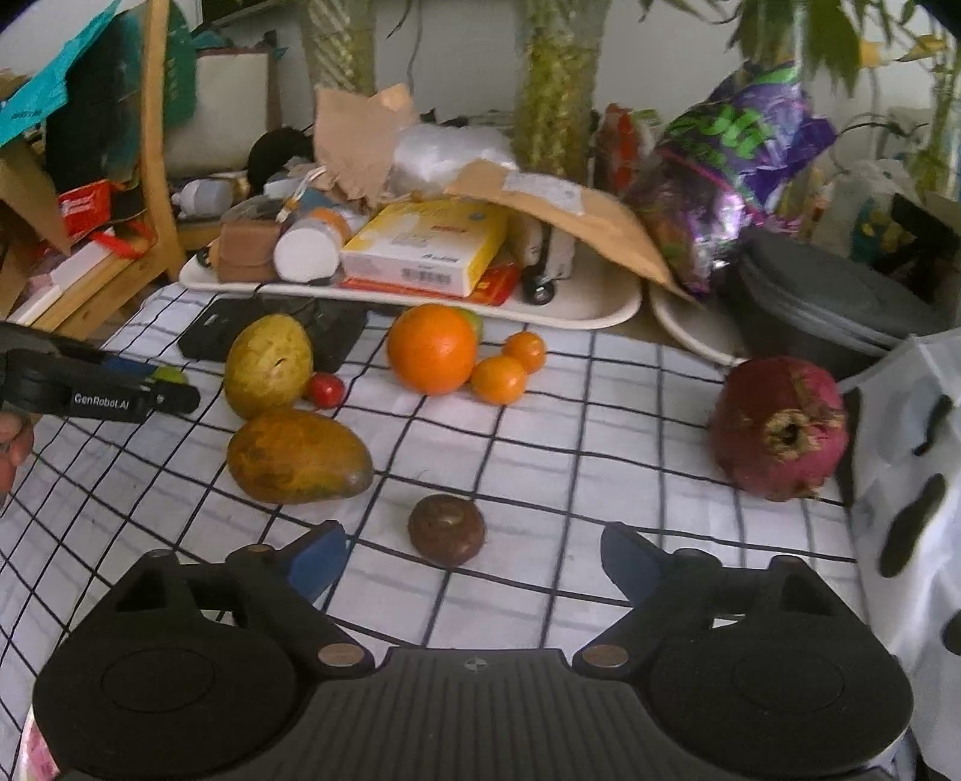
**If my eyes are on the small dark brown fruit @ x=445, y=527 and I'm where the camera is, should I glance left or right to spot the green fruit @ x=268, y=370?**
left

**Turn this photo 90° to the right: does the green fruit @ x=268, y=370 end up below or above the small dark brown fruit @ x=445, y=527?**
above

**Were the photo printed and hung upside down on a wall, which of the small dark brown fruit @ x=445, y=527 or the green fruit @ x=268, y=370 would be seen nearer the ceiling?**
the small dark brown fruit

